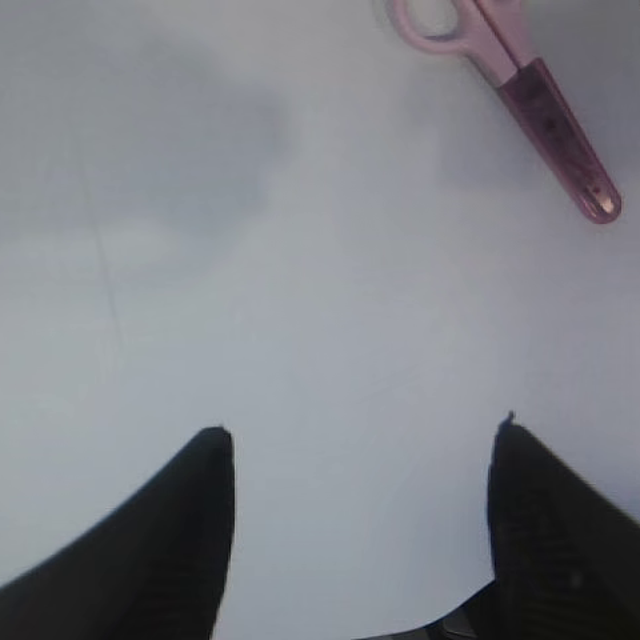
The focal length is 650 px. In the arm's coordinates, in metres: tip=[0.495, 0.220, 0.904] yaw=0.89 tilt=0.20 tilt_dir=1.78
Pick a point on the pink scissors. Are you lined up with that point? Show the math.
Pink scissors: at (491, 36)
Spot straight below the gripper: (313, 306)
Error right in the picture ≈ 0.062 m
Error up in the picture ≈ 0.098 m
Picture right, in the arm's axes = (cos(yaw), sin(yaw)) = (cos(0.89), sin(0.89)) = (0.629, 0.777)
Picture up, in the arm's axes = (-sin(yaw), cos(yaw)) = (-0.777, 0.629)
Move = error right × picture right + error up × picture up = 0.062 × (0.629, 0.777) + 0.098 × (-0.777, 0.629) = (-0.037, 0.110) m
New position = tip + move = (0.495, 0.220) + (-0.037, 0.110) = (0.458, 0.330) m
Length of the move = √((-0.037)² + 0.110²) = 0.116 m
Lined up (within 0.02 m)? 0.116 ≥ 0.02, so no
